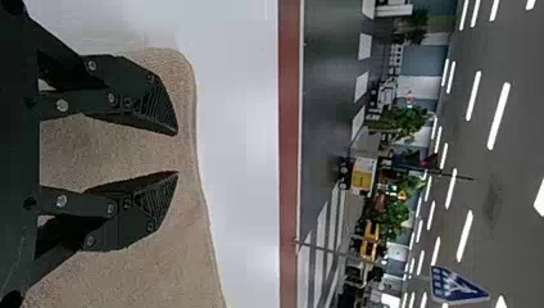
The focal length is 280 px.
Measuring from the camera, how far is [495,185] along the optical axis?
15.678ft

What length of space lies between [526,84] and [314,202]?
146.61 inches

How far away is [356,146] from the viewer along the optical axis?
7.111 m

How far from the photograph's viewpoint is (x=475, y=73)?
24.253 feet

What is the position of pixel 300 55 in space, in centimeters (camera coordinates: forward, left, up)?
(292.6, -30.3, 102.3)

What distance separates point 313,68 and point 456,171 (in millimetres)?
6568

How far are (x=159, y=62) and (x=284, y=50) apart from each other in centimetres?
246.2

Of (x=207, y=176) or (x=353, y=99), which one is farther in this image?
(x=353, y=99)

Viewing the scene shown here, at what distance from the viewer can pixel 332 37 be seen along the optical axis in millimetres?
3998

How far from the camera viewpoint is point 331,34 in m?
3.922

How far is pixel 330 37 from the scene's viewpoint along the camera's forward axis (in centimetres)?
386.0

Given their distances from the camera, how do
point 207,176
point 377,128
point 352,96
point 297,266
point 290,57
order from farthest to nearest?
point 377,128 → point 352,96 → point 297,266 → point 290,57 → point 207,176

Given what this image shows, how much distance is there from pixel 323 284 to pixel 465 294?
3.578 m

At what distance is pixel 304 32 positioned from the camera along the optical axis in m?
2.947

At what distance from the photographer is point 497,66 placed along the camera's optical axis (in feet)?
18.722

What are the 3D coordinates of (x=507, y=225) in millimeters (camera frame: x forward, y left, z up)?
(4107, -3513, -1083)

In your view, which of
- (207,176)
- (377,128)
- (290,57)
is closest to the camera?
(207,176)

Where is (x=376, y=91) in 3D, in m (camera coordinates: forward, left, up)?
(9.191, -3.461, 2.025)

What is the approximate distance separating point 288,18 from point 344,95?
118.03 inches

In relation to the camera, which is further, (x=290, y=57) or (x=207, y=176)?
(x=290, y=57)

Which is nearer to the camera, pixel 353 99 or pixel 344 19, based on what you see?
pixel 344 19

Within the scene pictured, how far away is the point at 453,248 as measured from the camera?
21.976 ft

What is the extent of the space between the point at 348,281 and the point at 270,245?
28.274 feet
